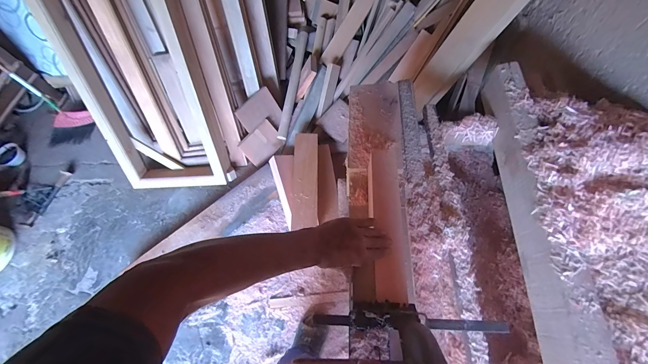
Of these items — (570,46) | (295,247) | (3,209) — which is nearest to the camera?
(295,247)

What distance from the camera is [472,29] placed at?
93.9 cm

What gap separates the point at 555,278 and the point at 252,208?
1.139 meters

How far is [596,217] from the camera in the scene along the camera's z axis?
1.955ft

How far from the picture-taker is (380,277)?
51.4 cm

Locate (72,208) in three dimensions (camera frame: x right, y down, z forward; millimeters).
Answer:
(-1294, 136, 1453)

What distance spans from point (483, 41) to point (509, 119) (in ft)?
1.133

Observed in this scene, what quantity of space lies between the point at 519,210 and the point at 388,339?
49.0 centimetres

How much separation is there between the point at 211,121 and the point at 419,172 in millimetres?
963

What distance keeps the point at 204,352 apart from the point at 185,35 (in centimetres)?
127.1

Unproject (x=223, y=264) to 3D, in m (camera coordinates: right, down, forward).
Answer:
(-0.110, 0.090, 0.309)

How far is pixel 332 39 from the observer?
1499 millimetres

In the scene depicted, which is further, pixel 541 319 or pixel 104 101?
pixel 104 101

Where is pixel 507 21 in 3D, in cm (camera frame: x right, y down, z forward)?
(56.2, -49.3, 86.6)

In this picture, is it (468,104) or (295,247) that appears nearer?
(295,247)

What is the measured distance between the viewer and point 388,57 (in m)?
1.377

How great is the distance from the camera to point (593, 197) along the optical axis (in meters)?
0.607

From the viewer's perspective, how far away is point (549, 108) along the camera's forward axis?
72.5 centimetres

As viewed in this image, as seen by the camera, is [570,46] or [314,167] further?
[314,167]

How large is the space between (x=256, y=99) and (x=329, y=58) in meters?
0.449

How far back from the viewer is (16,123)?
161.5cm

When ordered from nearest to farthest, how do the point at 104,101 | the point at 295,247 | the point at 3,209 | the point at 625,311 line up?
1. the point at 295,247
2. the point at 625,311
3. the point at 104,101
4. the point at 3,209

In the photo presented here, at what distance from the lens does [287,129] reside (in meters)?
1.487
